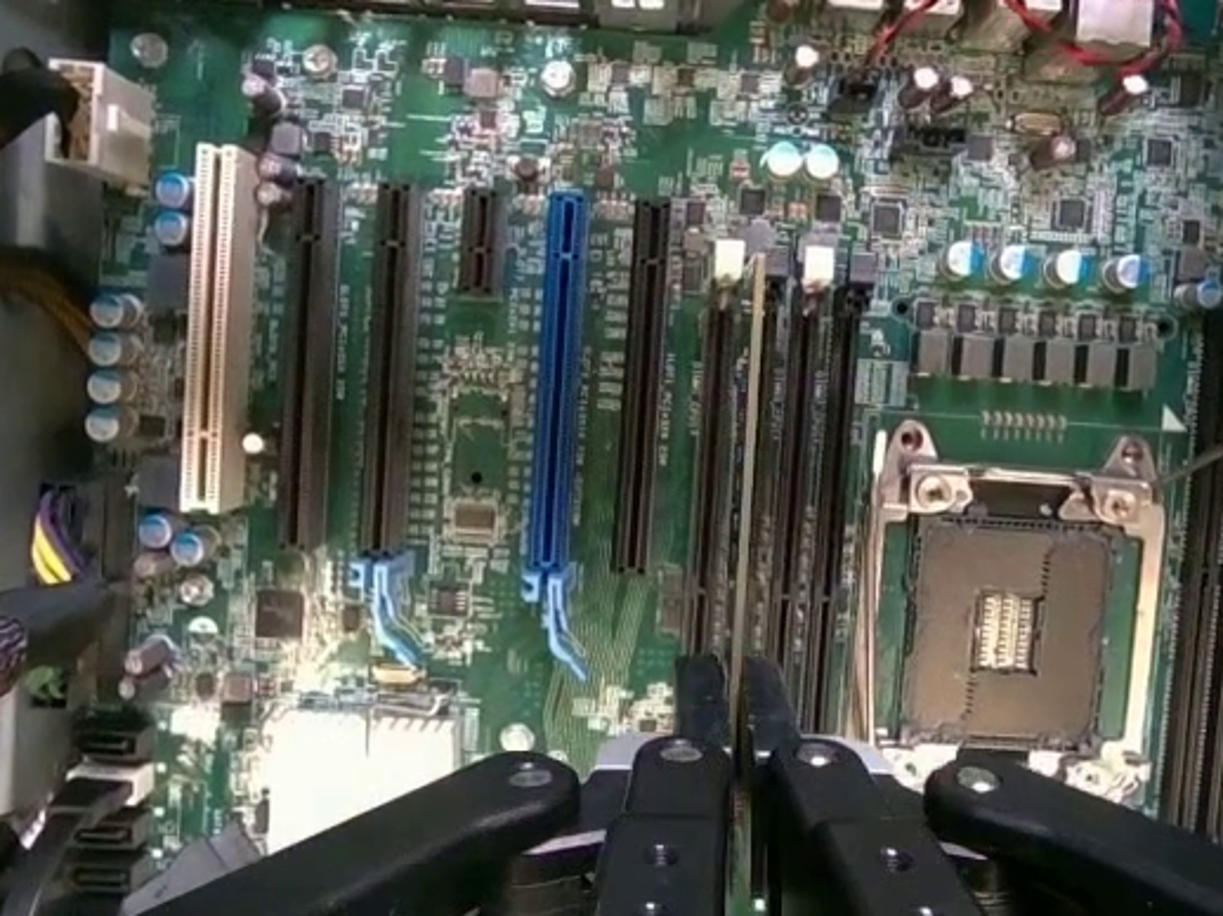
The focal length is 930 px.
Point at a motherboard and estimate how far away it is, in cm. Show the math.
Position in the image: (546, 362)
Edge pixels: (91, 433), (1197, 380)
Span in pixels = sqrt((1197 - 91)^2 + (433 - 380)^2) = 1107 px
Physical span ≈ 26.9 cm
Distance from the camera = focal length * physical span / span in pixels = 930 * 26.9 / 1107 = 22.6 cm
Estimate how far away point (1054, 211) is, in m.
0.228
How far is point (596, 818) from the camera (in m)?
0.104
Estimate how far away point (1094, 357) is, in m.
0.224
